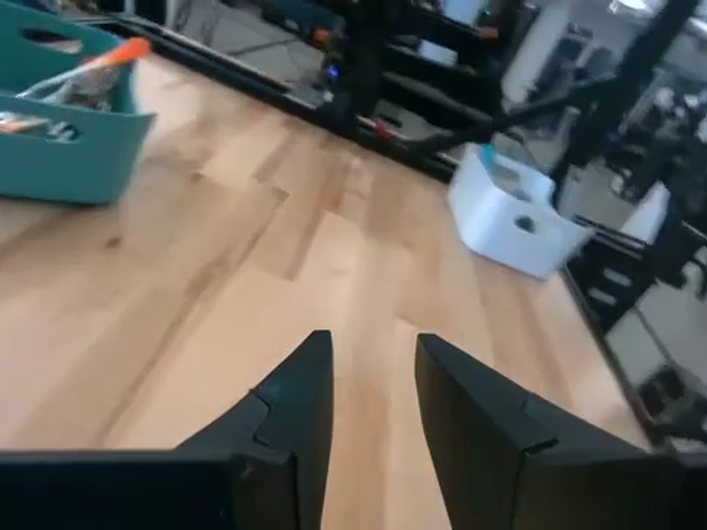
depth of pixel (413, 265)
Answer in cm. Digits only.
48.4
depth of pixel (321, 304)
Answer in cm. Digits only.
36.6
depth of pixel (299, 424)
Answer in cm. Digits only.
6.4
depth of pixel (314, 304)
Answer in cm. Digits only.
36.2
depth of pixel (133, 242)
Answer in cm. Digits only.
33.5
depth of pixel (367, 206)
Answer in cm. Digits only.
56.1
